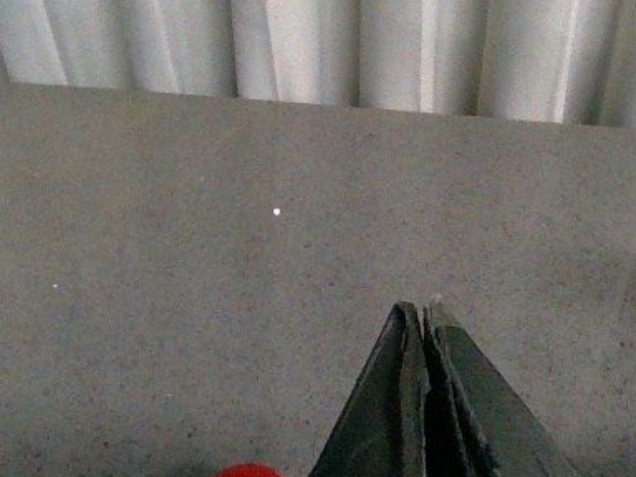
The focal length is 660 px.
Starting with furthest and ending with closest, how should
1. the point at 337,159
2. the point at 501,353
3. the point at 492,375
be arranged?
the point at 337,159 → the point at 501,353 → the point at 492,375

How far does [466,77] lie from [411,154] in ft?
0.428

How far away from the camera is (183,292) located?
18.34 inches

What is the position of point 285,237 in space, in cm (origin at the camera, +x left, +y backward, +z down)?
(2.4, -51.8, -0.1)

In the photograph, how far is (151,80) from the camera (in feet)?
2.417

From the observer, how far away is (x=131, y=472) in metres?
0.345

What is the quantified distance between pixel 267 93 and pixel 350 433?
67.8cm

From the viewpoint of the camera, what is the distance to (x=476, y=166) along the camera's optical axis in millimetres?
609

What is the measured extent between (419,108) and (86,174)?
1.138ft

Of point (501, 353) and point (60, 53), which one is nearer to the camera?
point (501, 353)

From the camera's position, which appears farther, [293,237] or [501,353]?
[293,237]

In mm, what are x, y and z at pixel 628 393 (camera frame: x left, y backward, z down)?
(-181, -381, 90)

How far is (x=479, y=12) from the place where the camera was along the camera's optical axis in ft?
2.107

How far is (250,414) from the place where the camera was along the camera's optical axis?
37.4 cm

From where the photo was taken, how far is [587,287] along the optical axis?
0.462 meters

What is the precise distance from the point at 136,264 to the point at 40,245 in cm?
8.2

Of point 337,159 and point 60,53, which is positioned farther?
point 60,53

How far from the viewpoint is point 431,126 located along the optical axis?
68.6cm

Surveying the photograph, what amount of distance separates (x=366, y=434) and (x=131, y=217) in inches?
19.66

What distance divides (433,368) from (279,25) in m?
0.620

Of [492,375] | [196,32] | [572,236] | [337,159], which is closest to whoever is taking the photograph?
[492,375]

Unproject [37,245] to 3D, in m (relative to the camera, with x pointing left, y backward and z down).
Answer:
(0.212, -0.513, 0.005)

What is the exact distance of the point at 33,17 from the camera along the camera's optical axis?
696mm
